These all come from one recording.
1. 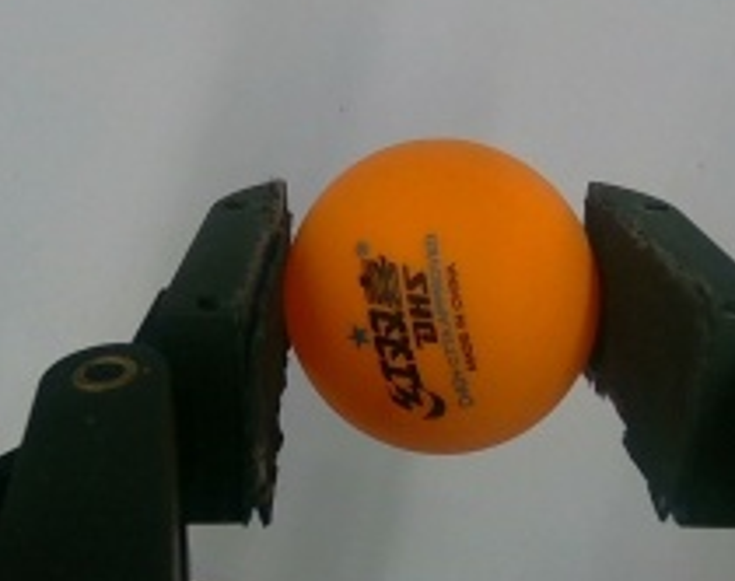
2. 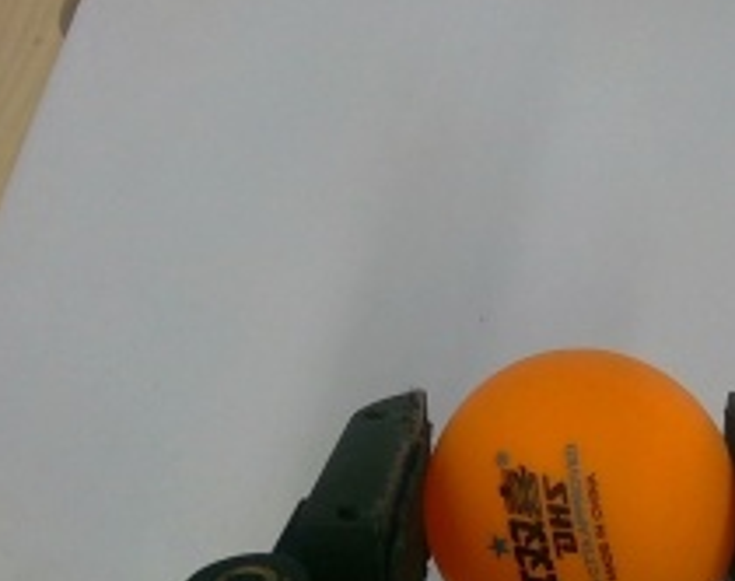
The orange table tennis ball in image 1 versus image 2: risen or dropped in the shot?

Risen.

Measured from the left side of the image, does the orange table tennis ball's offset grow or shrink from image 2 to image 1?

Shrink.

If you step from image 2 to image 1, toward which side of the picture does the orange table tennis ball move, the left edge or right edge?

Left edge.

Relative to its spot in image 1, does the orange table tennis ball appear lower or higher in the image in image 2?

Lower.

